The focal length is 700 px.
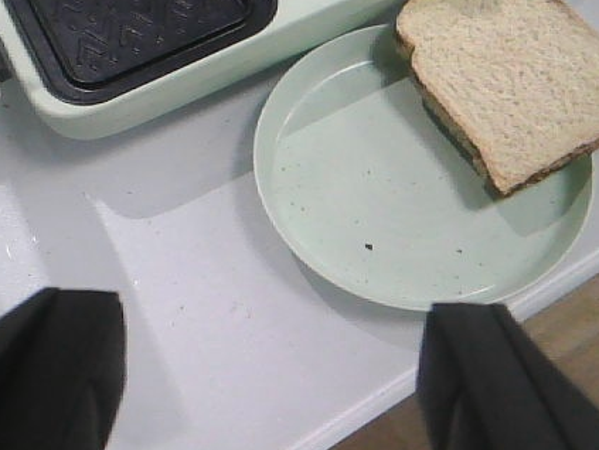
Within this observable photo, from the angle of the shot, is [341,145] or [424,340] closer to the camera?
[424,340]

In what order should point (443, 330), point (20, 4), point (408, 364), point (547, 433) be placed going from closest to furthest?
1. point (547, 433)
2. point (443, 330)
3. point (408, 364)
4. point (20, 4)

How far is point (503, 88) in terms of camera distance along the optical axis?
0.403m

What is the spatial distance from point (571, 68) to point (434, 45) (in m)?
0.080

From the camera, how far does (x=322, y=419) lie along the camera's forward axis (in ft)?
1.148

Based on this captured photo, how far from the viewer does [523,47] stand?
420 mm

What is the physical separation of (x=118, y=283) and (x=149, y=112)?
0.095 m

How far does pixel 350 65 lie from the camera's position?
0.434 meters

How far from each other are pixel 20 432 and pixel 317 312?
0.961 ft

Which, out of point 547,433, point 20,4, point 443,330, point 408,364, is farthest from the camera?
point 20,4

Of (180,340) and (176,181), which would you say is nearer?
(180,340)

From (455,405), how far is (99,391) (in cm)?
5.1

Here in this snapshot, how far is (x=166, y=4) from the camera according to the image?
38.9cm

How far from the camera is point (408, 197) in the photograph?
40.0 cm

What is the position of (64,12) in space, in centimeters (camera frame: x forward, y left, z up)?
(38.8, 13.3, 12.1)

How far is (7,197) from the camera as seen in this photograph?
1.318 feet

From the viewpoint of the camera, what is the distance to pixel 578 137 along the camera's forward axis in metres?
0.386

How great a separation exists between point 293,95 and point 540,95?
0.142 meters

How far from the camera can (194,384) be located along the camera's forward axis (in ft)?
1.171

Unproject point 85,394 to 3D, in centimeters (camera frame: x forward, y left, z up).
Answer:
(9.4, 2.8, -2.2)

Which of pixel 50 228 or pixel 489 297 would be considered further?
pixel 50 228

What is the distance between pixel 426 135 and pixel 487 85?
0.147 feet

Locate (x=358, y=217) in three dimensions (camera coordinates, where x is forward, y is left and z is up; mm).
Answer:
(393, -33, 4)
